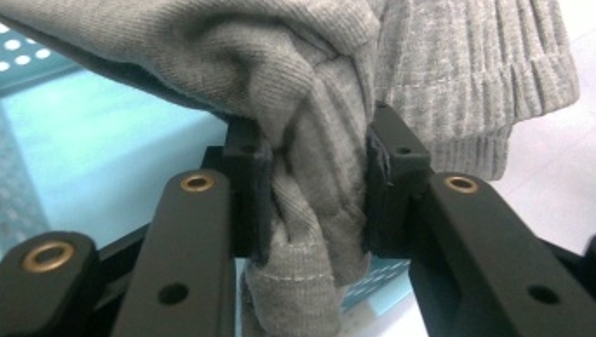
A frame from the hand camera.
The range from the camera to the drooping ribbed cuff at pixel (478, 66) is 14 centimeters.
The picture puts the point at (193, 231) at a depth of 6 centimeters.
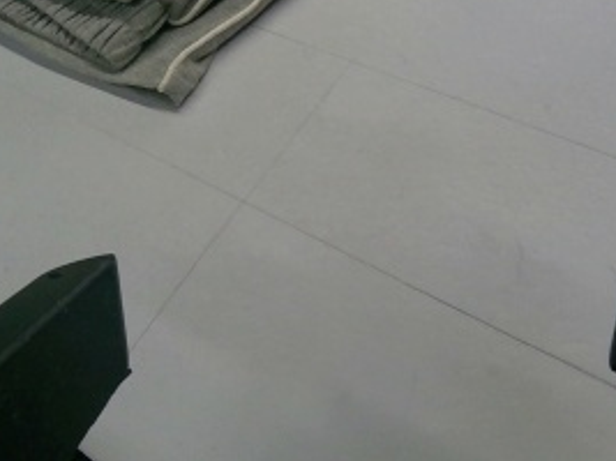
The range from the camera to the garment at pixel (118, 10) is 25 centimeters.
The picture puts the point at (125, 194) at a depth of 22 centimeters.
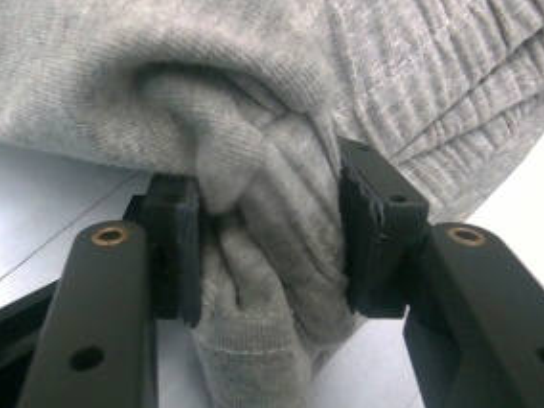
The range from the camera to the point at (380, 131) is 10 centimeters.
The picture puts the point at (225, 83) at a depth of 7 centimeters.
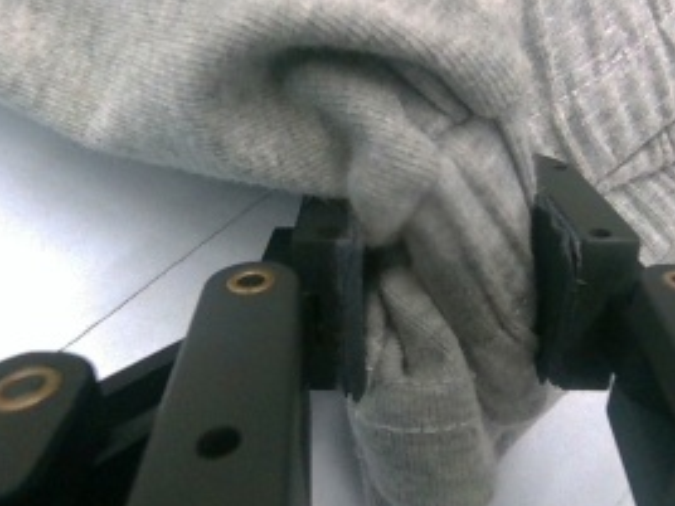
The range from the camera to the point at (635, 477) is 6 centimeters.
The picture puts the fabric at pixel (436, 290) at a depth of 7 centimeters.
